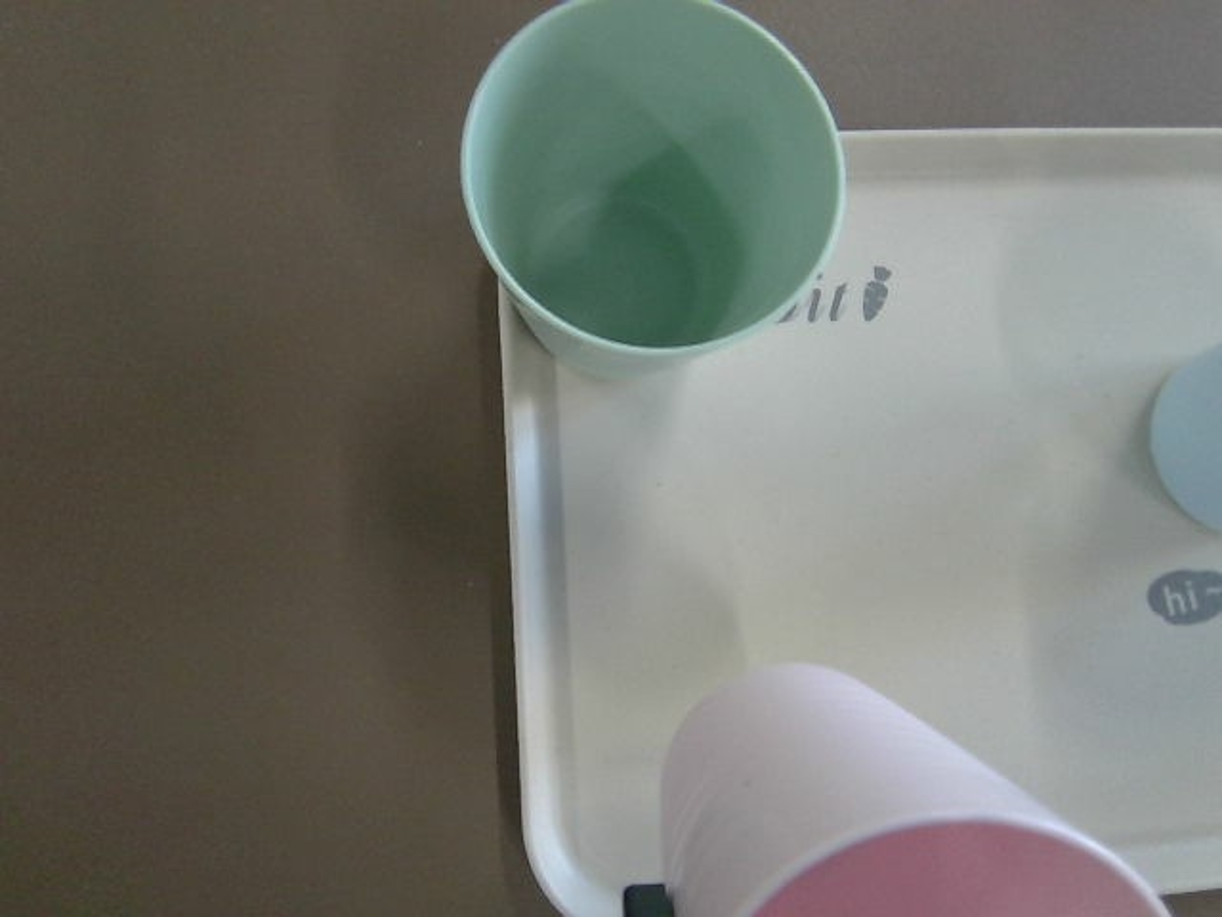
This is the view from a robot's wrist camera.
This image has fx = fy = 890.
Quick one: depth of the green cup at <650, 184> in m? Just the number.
0.252
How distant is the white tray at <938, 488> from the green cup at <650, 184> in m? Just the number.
0.123
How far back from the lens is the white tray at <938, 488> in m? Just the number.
0.265
